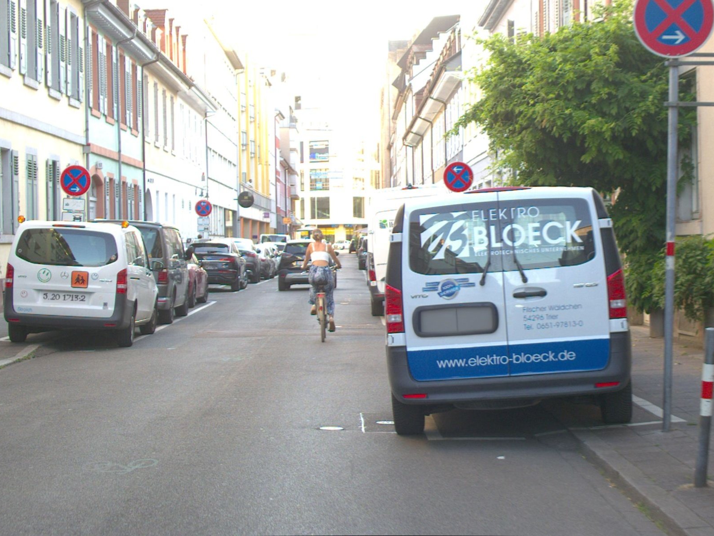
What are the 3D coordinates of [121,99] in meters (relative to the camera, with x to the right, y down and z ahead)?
(-7.10, -5.03, 46.16)

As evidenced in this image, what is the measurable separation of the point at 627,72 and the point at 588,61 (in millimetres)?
529

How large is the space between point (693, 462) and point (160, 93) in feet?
152

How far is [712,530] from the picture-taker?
25.6ft

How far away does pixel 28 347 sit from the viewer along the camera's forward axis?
2248 cm

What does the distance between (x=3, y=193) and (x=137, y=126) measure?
59.5 ft

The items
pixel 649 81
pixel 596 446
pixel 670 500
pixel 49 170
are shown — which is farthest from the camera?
pixel 49 170

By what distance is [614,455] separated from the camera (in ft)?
34.5

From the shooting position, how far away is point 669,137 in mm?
19661

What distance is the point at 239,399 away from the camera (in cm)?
1482

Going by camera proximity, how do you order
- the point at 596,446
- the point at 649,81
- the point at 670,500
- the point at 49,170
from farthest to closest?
the point at 49,170 → the point at 649,81 → the point at 596,446 → the point at 670,500

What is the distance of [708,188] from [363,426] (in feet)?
29.6

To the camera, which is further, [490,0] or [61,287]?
[490,0]

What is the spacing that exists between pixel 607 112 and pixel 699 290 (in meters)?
2.92

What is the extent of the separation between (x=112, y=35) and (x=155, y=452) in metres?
34.0

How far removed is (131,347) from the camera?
75.9ft

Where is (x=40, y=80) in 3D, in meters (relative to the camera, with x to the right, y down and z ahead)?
(-7.00, -4.11, 33.92)

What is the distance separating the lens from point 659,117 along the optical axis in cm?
1937

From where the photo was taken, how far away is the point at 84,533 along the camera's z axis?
7.96 meters

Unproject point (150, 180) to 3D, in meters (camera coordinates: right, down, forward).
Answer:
(-6.94, -2.91, 51.34)

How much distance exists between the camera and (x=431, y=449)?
11327 mm

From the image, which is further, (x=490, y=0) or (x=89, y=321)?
(x=490, y=0)

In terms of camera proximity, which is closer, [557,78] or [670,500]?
[670,500]
